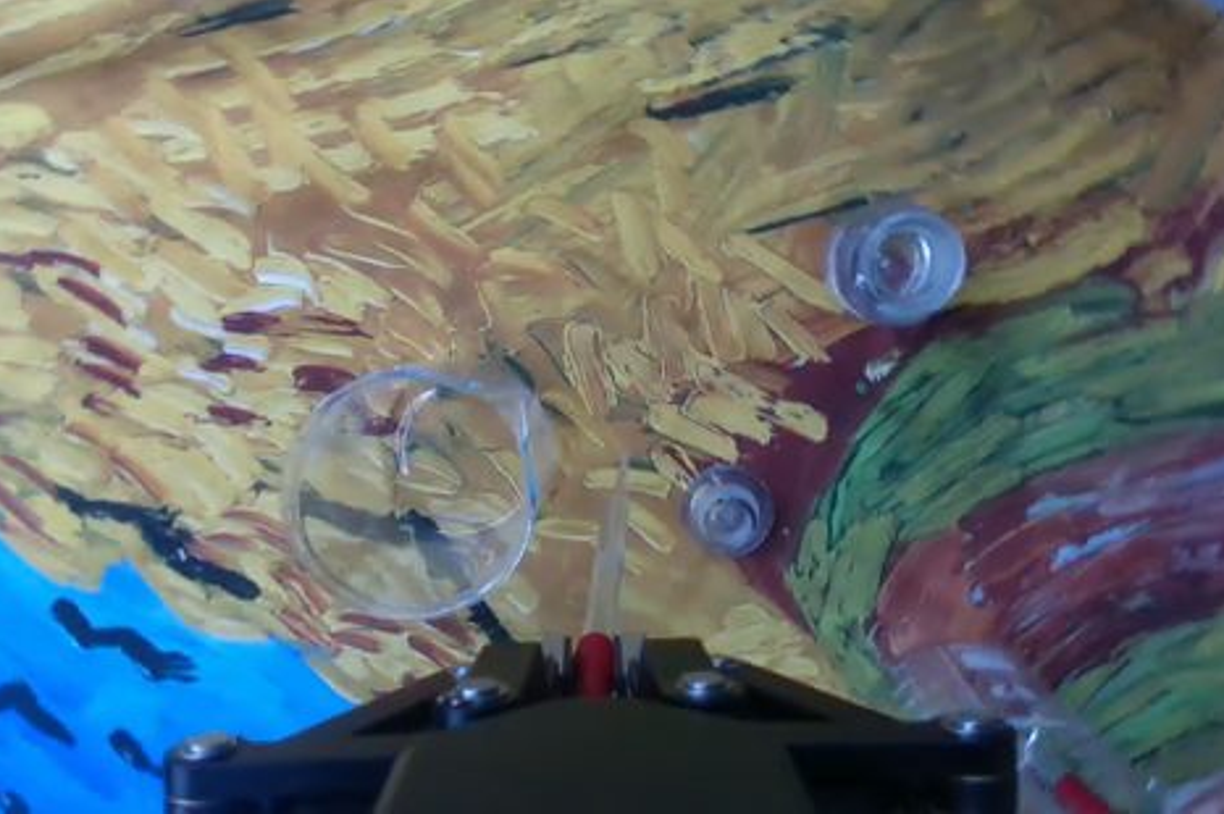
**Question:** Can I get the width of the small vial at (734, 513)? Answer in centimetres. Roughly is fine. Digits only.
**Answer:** 4

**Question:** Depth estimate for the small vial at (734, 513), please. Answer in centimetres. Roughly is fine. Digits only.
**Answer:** 48

